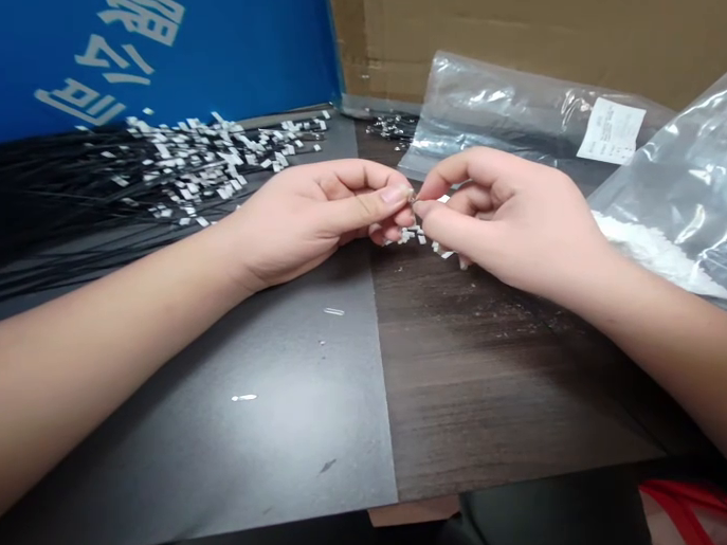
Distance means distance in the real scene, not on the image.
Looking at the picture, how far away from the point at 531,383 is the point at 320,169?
0.228 meters

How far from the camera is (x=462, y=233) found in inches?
6.88

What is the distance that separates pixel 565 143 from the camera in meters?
0.285

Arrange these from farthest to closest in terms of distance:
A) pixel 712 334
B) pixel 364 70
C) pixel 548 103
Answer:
pixel 364 70
pixel 548 103
pixel 712 334

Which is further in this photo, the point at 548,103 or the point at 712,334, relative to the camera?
the point at 548,103

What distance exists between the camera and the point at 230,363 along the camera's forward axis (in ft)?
0.790

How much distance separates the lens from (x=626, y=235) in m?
0.236

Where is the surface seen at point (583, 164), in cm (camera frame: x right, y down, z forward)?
(20.5, -13.4, 28.5)

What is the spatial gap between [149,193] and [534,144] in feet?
1.115

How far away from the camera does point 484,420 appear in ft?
0.647

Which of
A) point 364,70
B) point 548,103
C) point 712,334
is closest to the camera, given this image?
point 712,334

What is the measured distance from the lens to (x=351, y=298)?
258mm

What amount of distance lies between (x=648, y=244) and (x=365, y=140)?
30.6 centimetres

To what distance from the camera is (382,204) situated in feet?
0.701

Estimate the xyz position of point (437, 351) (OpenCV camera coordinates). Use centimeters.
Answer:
(5.2, 7.2, 22.5)

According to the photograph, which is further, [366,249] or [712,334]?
[366,249]

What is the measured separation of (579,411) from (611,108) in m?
0.338

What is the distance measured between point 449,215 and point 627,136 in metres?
0.244

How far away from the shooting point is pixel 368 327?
242 millimetres

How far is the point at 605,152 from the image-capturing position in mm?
273

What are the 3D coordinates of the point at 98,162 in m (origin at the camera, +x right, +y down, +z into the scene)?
(-0.205, -0.114, 0.321)

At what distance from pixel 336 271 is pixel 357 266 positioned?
17 millimetres
